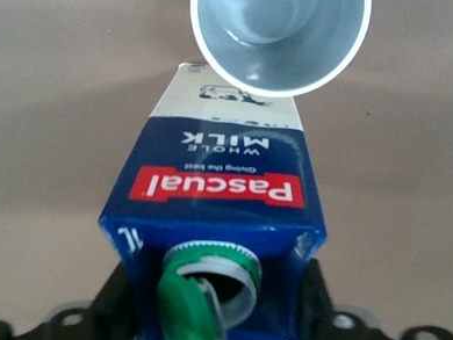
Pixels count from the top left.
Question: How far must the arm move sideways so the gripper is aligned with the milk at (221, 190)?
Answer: Roughly 0.2cm right.

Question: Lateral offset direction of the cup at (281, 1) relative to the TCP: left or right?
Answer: That's right.

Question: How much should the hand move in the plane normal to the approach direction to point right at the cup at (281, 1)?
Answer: It's 3.1cm right and 12.8cm up.

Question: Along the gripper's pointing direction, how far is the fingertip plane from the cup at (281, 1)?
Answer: About 12.4cm.

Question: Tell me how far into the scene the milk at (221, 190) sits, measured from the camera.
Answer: 14.4cm.

